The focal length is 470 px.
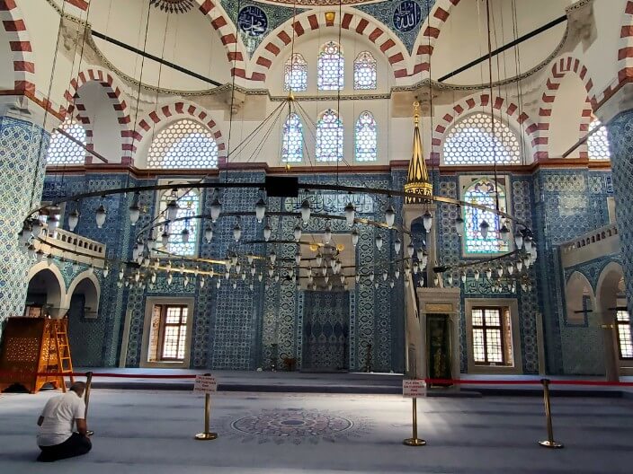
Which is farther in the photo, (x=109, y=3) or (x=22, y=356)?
(x=109, y=3)

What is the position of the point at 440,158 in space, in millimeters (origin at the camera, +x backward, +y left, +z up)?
(-11966, -3141, 2000)

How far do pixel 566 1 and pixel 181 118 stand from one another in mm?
9895

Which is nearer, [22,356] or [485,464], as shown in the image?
[485,464]

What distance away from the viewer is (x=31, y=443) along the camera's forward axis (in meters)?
4.17

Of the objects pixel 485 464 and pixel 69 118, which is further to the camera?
pixel 69 118

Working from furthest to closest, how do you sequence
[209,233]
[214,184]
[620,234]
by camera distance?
1. [620,234]
2. [209,233]
3. [214,184]

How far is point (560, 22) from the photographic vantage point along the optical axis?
10190mm

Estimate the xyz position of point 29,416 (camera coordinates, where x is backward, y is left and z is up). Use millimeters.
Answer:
(-5394, 3288, -2052)

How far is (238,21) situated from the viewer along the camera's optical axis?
11970 millimetres

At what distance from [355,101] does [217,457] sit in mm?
10341

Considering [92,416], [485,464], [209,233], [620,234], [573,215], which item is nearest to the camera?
[485,464]

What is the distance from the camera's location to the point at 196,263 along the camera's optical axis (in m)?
11.7

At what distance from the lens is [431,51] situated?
11.8 meters

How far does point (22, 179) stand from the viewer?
7.86 m

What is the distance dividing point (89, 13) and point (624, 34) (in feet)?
34.5

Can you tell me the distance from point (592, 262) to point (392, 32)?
24.0ft

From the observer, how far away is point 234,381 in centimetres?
849

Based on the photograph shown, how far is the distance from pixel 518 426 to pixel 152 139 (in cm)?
1117

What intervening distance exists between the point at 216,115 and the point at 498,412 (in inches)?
387

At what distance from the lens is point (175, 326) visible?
11910 mm

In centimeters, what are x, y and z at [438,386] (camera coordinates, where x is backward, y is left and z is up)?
(-776, -201, -247)

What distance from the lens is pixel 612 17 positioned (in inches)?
308
